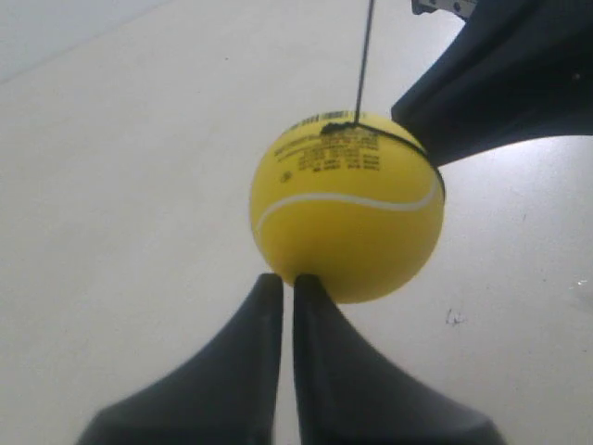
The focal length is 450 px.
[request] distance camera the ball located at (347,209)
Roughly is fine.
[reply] I'd say 115 mm.
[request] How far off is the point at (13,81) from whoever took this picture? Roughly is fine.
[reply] Close to 483 mm.
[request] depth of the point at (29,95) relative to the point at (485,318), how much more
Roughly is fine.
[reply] It's 207 mm farther away.
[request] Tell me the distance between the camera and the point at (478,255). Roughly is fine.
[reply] The camera is 284 mm from the point at (478,255).
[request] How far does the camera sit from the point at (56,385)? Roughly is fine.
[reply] Close to 231 mm.
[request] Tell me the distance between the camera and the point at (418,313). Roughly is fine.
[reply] The point at (418,313) sits about 255 mm away.
